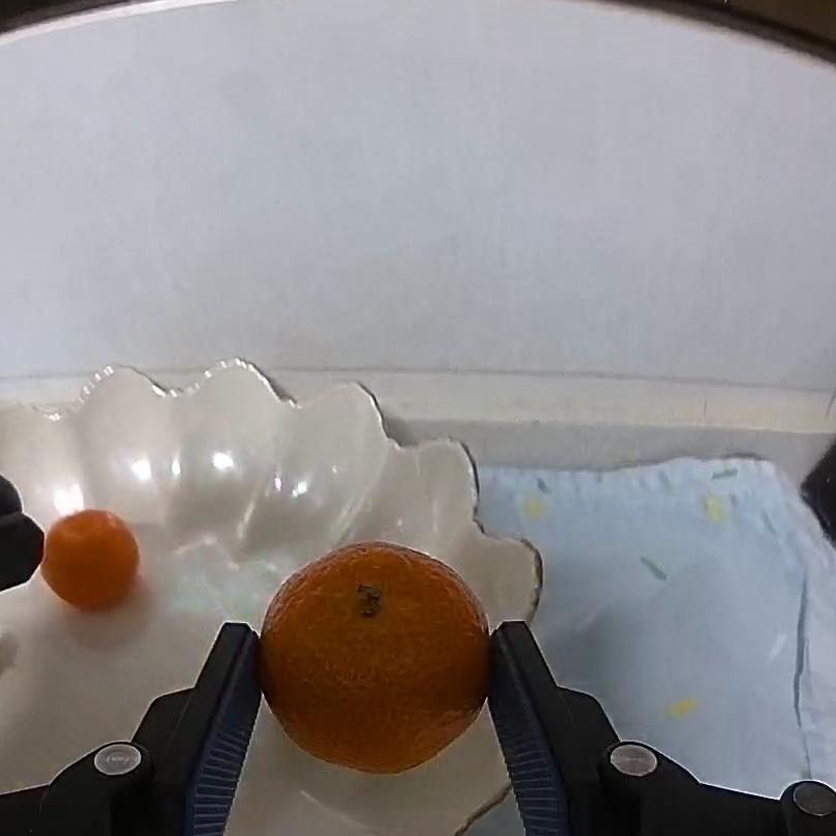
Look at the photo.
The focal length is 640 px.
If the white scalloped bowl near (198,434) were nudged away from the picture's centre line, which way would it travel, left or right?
Left
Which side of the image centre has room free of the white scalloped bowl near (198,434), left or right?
Right
